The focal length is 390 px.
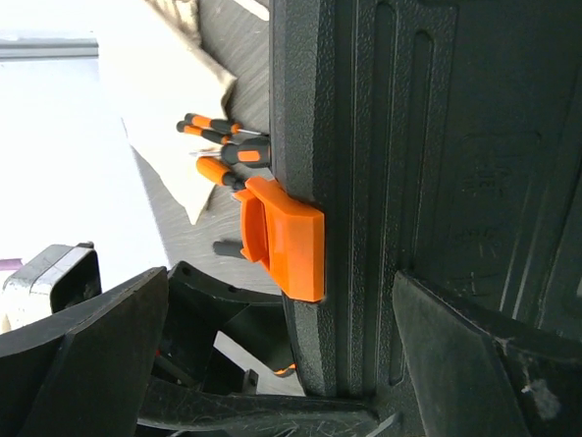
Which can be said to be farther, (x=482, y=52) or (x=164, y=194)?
(x=164, y=194)

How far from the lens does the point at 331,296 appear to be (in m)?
0.142

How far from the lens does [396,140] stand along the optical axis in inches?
4.70

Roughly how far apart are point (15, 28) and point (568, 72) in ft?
2.910

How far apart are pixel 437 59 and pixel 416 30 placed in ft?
0.033

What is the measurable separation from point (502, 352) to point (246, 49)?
0.379 m

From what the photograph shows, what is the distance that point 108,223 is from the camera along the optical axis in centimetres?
79.0

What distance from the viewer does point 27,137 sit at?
0.735 meters

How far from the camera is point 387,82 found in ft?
0.372

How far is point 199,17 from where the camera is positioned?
0.442 m

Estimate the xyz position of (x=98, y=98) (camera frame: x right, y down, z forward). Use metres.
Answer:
(-0.410, -0.255, 0.816)

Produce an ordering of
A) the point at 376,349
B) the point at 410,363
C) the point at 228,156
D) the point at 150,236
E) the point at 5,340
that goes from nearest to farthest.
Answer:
1. the point at 5,340
2. the point at 410,363
3. the point at 376,349
4. the point at 228,156
5. the point at 150,236

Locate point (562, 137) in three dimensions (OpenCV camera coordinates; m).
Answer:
(0.085, -0.025, 0.122)

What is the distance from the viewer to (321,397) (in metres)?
0.171

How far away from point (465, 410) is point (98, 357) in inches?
3.50

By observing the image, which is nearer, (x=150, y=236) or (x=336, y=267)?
(x=336, y=267)

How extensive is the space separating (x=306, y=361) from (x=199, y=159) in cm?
38.3

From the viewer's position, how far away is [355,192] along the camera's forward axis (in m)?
0.126

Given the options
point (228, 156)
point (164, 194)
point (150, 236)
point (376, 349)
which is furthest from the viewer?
point (150, 236)

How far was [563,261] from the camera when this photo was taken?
13.9 centimetres

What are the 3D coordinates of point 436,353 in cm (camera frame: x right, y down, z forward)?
(4.0, 3.7, 10.6)

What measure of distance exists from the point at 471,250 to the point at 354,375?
70 millimetres

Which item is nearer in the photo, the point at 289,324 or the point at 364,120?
the point at 364,120
